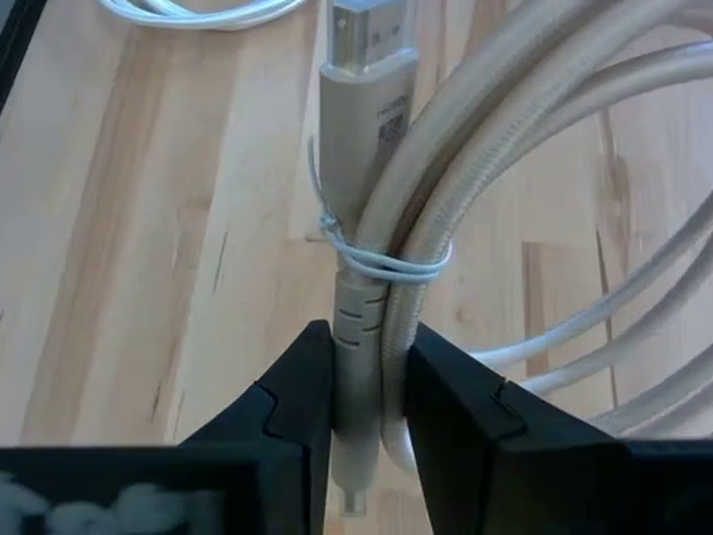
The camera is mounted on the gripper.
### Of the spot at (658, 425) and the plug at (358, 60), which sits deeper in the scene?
spot at (658, 425)

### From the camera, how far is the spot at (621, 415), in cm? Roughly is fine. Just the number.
16

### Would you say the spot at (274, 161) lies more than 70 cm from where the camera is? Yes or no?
No.

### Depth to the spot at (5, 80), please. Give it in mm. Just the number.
294

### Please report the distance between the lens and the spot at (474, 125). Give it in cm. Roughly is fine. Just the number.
8

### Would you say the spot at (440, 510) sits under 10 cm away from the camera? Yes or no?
Yes.

